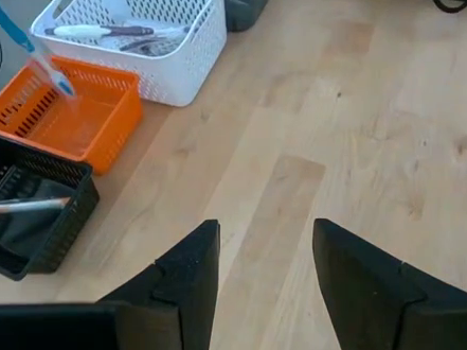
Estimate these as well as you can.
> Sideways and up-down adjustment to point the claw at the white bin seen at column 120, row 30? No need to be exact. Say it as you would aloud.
Left fourteen centimetres, then up seven centimetres
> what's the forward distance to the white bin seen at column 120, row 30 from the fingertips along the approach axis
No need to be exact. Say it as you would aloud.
Thirty-three centimetres
